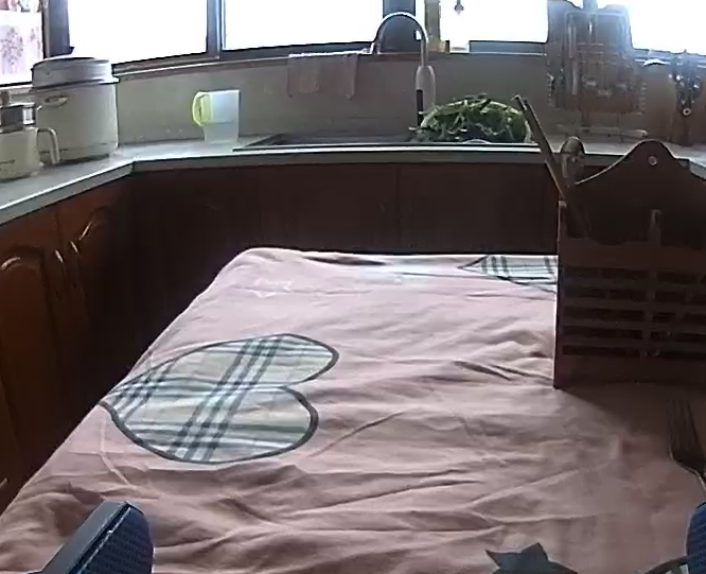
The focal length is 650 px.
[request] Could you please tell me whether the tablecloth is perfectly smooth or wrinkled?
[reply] Wrinkled
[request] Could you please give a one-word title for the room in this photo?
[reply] Kitchen
[request] Estimate the camera's range to point <331, 29>. Answer in mm. A rough figure will do. Say it as you would aloud.
[reply] Two thousand one hundred ninety-three millimetres.
[request] what depth is point <217, 552> at
Answer in mm. A rough figure will do. Say it as you would aloud.
[reply] Three hundred ten millimetres.
[request] Could you tell me how far apart the table at <339, 468> and the holder at <645, 314> really are, in mm? A rough figure will do. Say it as you would aloud.
[reply] Two hundred forty-six millimetres.
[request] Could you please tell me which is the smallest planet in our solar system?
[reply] Mercury
[request] Camera distance of the holder at <645, 314>, in mm? A rough figure will do. Say it as you would aloud.
[reply] Four hundred forty-three millimetres.
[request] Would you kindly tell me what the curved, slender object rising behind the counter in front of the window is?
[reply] It is a kitchen faucet.
